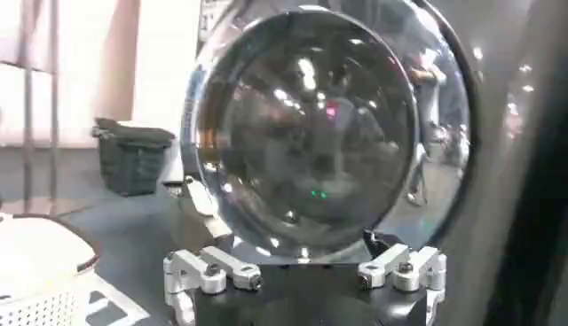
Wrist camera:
Check whether pixel x=444, y=166 lies at a greater depth than pixel x=124, y=274. Answer yes or no.
No.

Check whether pixel x=250, y=71 lies at a greater depth than pixel x=412, y=234. Answer yes or no.
Yes.

Check whether pixel x=103, y=39 lies at a greater depth than pixel x=441, y=187. Answer yes or no.
Yes.

What is the distance between the camera and pixel x=221, y=221 in centimetres? A rough figure will do. Write numbers in words.
Fifty-eight centimetres.

Tell me how far it is between pixel x=103, y=39 and pixel x=412, y=234. In centimetres, please. A rough figure will do. Write numbers in words.
One hundred eighty-six centimetres.

